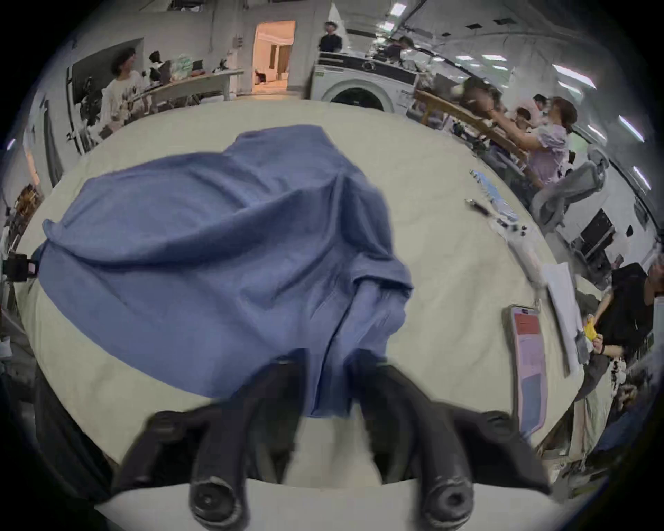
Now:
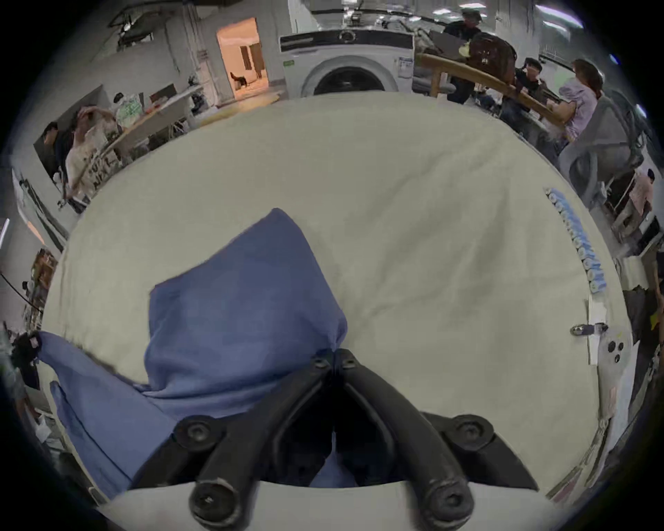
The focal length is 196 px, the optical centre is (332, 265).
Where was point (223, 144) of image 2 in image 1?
[270, 110]
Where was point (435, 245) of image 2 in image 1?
[378, 154]
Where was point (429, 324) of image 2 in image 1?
[371, 165]
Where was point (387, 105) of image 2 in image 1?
[377, 118]
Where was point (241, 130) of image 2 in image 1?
[281, 107]
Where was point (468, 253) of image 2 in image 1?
[394, 159]
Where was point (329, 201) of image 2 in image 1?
[335, 136]
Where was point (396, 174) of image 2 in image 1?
[368, 137]
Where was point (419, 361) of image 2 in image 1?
[366, 170]
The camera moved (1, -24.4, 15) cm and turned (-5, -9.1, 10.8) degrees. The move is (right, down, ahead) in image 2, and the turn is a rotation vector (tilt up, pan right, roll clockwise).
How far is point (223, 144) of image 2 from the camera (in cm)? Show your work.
Same point in image 1: (270, 110)
Lens distortion: too large to triangulate
Depth ≈ 31.9 cm
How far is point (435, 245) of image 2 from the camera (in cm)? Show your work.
Same point in image 1: (378, 154)
Lens distortion: too large to triangulate
Depth ≈ 14.7 cm
